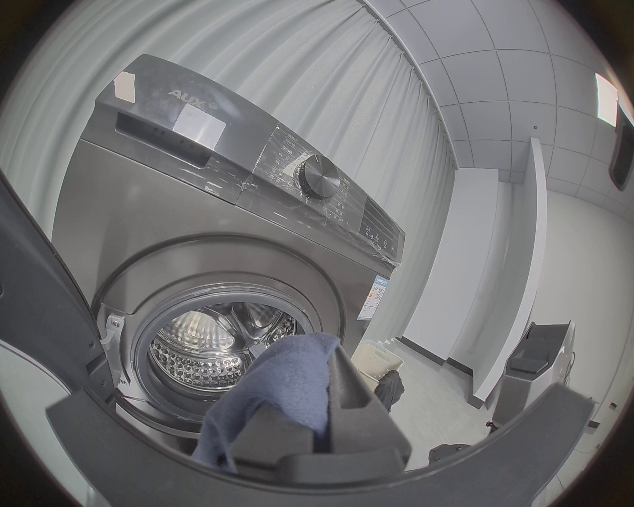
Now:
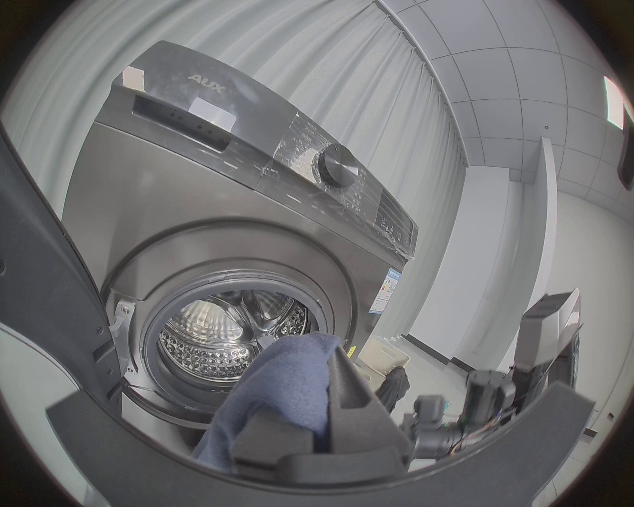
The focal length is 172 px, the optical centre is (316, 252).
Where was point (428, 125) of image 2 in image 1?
[417, 129]
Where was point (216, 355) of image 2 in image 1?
[208, 365]
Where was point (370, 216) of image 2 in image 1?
[354, 226]
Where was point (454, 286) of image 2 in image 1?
[446, 287]
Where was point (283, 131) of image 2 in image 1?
[263, 145]
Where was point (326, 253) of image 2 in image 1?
[310, 263]
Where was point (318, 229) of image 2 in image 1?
[301, 241]
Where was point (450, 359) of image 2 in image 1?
[445, 360]
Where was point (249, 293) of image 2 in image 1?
[238, 303]
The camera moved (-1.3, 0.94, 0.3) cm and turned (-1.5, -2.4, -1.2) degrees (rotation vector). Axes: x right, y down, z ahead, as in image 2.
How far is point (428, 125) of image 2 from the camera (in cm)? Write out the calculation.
Match in image 1: (417, 129)
Lens distortion: too large to triangulate
Depth ≈ 118.0 cm
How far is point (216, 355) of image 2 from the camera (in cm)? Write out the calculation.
Match in image 1: (208, 365)
Lens distortion: too large to triangulate
Depth ≈ 39.5 cm
